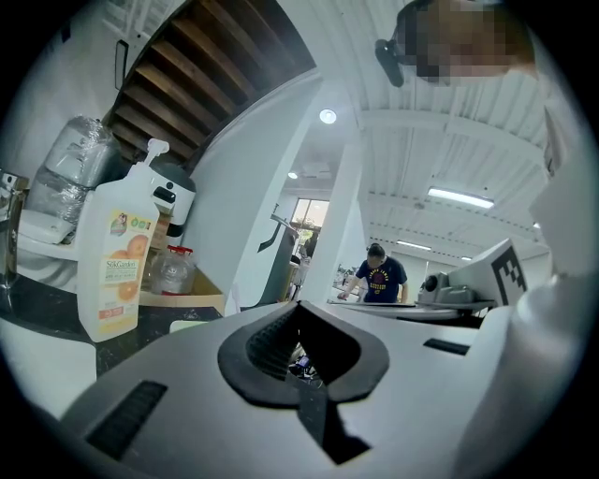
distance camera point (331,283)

133.3 cm or so.

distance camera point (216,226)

83.3 cm or so.

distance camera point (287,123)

84.2 cm or so.

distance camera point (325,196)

444.7 cm or so.

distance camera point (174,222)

84.6 cm or so.

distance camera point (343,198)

141.1 cm or so.

